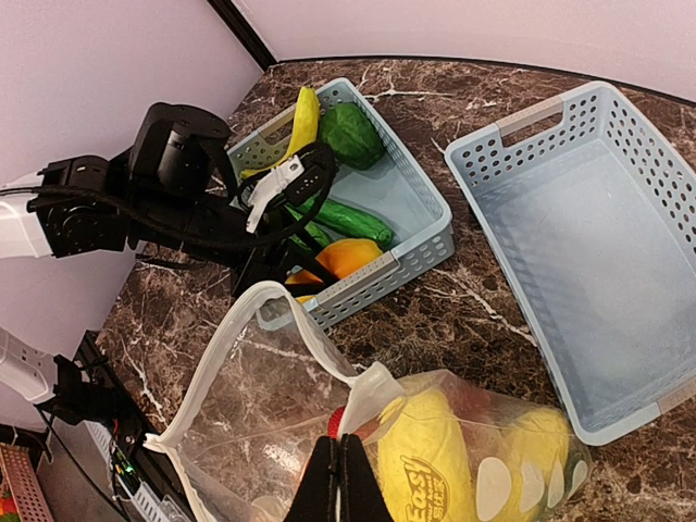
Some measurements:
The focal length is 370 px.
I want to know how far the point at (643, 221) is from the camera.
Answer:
11.7 inches, roughly.
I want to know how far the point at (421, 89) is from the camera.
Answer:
20.2 inches, roughly.
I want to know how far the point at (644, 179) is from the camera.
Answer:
11.6 inches, roughly.
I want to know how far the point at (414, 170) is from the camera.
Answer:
13.9 inches, roughly.
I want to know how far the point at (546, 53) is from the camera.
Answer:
16.7 inches, roughly.
